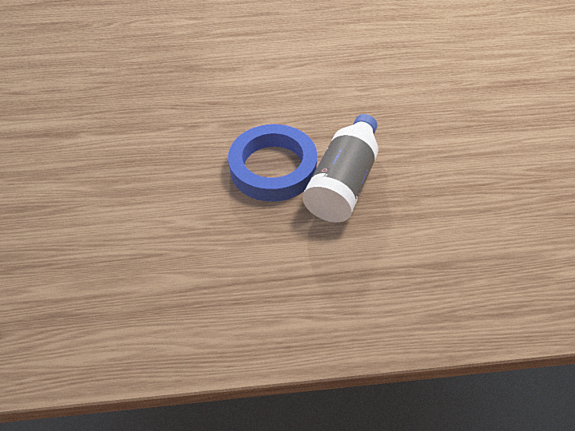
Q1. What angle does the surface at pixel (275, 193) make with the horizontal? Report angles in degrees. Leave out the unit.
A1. 90

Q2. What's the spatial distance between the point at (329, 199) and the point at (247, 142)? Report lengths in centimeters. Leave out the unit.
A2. 14.5

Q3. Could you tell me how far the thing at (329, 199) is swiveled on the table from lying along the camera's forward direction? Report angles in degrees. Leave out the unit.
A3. 24

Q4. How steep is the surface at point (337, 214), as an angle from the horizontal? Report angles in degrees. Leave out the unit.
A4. 90

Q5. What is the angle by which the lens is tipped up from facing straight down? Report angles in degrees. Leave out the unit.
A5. 37

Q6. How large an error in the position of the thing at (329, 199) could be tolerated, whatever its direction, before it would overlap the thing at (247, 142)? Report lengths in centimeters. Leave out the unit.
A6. 0.6

